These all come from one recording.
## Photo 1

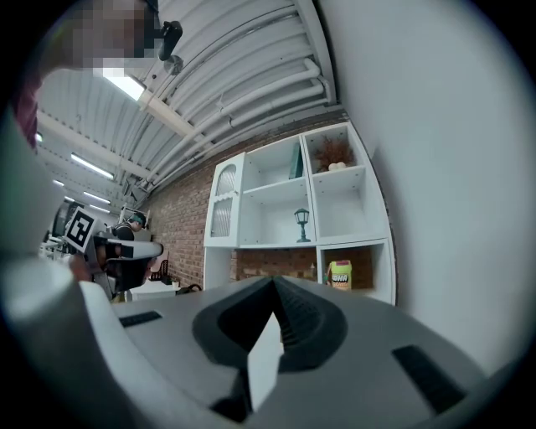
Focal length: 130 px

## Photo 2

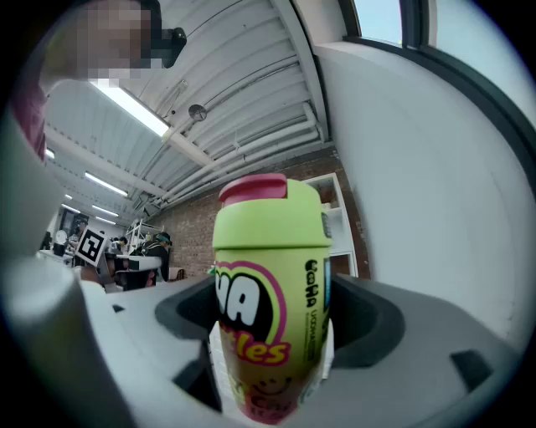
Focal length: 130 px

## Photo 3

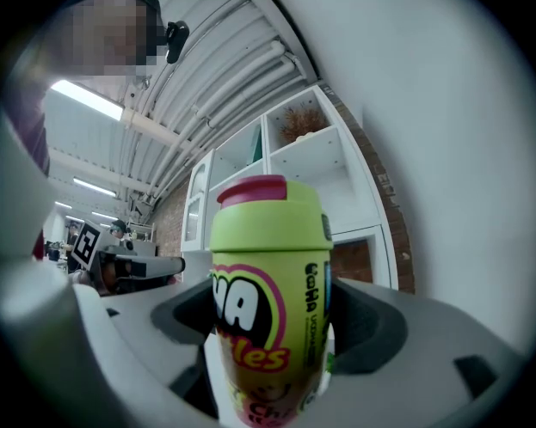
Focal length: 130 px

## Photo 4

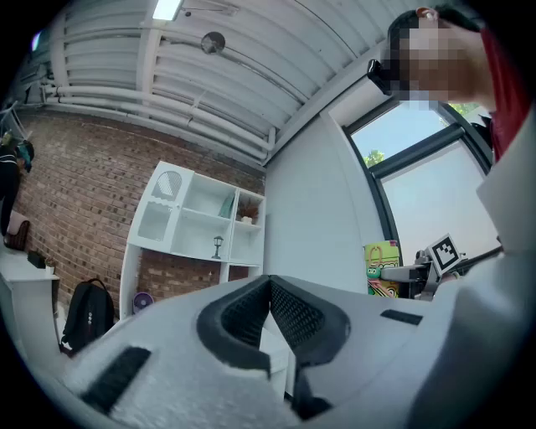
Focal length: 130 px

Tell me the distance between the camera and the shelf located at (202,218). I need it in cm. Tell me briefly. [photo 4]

It's roughly 96.8 centimetres from the lens.

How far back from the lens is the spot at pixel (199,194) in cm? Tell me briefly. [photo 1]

Roughly 154.7 centimetres.

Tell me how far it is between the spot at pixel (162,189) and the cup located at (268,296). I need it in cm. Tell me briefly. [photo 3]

My estimate is 308.2 centimetres.

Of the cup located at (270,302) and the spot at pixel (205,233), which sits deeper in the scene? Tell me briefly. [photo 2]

The spot at pixel (205,233) lies farther out.

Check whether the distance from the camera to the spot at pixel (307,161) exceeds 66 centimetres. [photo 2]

yes

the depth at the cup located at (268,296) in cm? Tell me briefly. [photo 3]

The cup located at (268,296) sits about 6.3 centimetres away.

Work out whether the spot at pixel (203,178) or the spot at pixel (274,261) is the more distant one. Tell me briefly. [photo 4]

It would be the spot at pixel (274,261).

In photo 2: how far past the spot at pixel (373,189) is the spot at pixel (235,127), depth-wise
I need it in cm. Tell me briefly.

Roughly 85.8 centimetres.

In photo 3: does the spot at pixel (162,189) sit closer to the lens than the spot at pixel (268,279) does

no

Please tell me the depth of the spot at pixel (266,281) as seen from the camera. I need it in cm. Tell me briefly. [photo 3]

Looks like 6.5 centimetres.

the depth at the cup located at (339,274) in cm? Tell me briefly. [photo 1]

About 42.3 centimetres from the camera.

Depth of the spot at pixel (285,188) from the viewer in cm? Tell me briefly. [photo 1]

69.3 centimetres.

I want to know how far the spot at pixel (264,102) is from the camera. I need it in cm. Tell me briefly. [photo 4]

Estimated at 124.4 centimetres.

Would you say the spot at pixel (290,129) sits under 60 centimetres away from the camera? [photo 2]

no

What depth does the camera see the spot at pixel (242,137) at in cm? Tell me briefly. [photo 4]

Somewhere near 126.5 centimetres.

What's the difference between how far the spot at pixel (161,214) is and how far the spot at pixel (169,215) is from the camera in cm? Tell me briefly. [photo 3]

Around 44.2 centimetres, I think.

